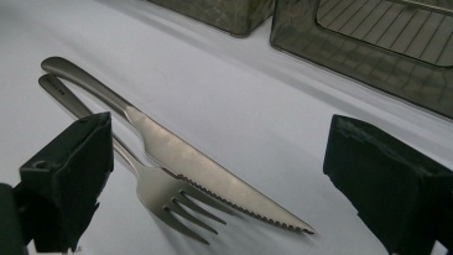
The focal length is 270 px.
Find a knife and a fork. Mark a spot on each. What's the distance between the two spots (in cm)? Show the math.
Knife: pixel (168, 150), depth: about 16.3 cm
Fork: pixel (165, 191), depth: about 14.5 cm
Gap in the image plane: about 1.9 cm
Depth gap = 16.3 - 14.5 = 1.8 cm
Straight-line distance = sqrt(gap in the image plane^2 + depth gap^2) = sqrt(1.9^2 + 1.8^2) = 2.6 cm
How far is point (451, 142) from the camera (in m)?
0.150
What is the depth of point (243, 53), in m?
0.221
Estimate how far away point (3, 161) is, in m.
0.168
